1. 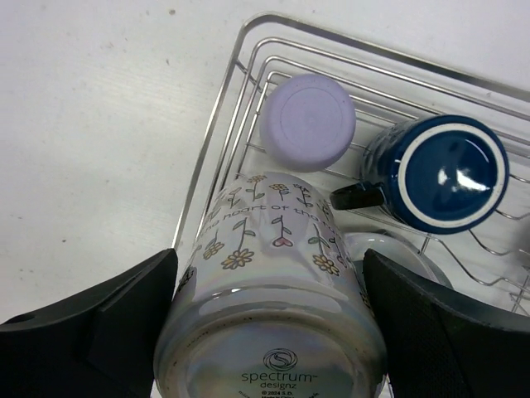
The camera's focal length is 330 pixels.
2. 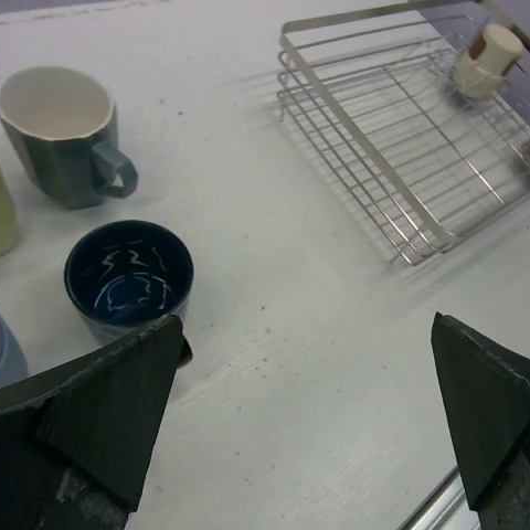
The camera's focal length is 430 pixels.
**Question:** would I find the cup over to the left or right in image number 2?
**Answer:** Left.

